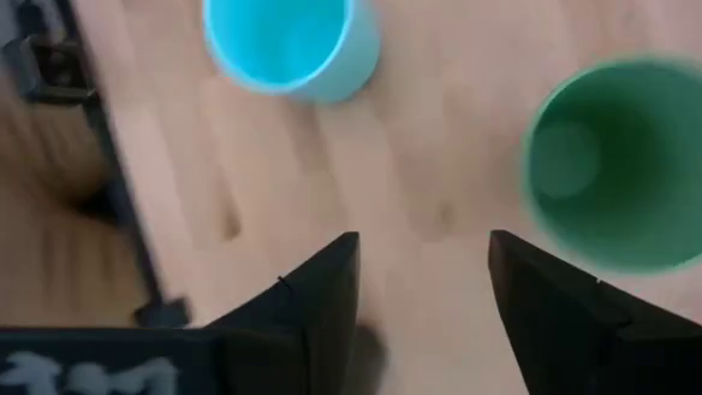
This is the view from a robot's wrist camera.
Where, left or right, would the green cup be in a top-bottom flipped copy of the picture? right
To move the green cup onto the spot of the cyan mug by the shortest path, which way does it go in the image, left or right? left
Which direction, left or right, in the camera's frame, would you tell someone to slide the gripper so it sits level with the cyan mug side to side? left
